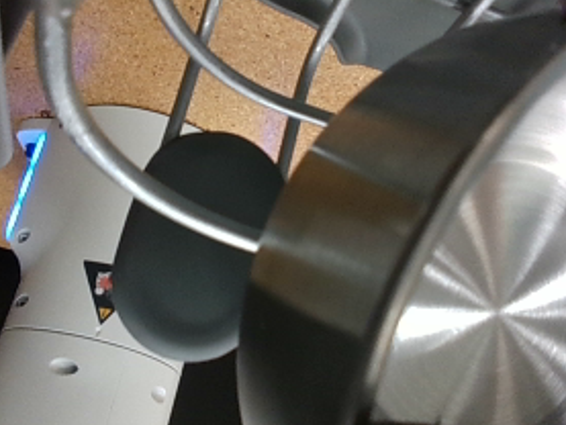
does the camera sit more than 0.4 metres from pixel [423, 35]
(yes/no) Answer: No.
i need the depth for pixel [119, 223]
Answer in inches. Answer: It's roughly 14.1 inches from the lens.
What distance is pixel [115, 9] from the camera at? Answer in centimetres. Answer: Estimated at 30.7 centimetres.
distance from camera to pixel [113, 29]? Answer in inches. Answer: About 12.6 inches from the camera.
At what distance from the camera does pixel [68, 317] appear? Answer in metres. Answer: The depth is 0.338 metres.
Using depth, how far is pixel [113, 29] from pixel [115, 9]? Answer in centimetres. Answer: roughly 1.5 centimetres
